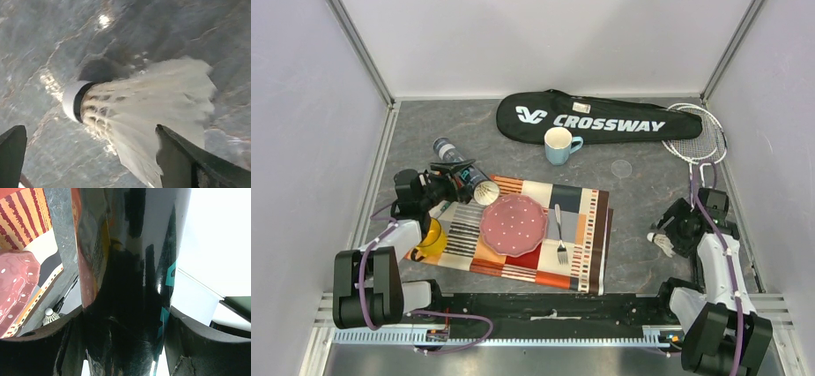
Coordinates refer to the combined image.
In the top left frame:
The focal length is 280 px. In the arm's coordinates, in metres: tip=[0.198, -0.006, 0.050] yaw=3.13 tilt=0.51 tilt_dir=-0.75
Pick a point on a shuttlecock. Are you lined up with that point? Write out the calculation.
Shuttlecock: at (145, 109)
Where the gripper would land: (95, 123)
Gap right in the picture: about 0.026 m
Gap up in the picture: about 0.012 m
Picture right, in the arm's axes = (cos(yaw), sin(yaw)) = (cos(3.13), sin(3.13)) = (-1.000, 0.012)
Picture up, in the arm's axes = (-sin(yaw), cos(yaw)) = (-0.012, -1.000)
Move = gap right * picture right + gap up * picture up = 0.026 * (-1.000, 0.012) + 0.012 * (-0.012, -1.000) = (-0.026, -0.012) m
Target = tip + move = (0.198, -0.006) + (-0.026, -0.012) = (0.172, -0.018) m
Distance to move = sqrt((-0.026)^2 + (-0.012)^2) = 0.029 m
Lined up (within 0.02 m)? 0.029 >= 0.02, so no
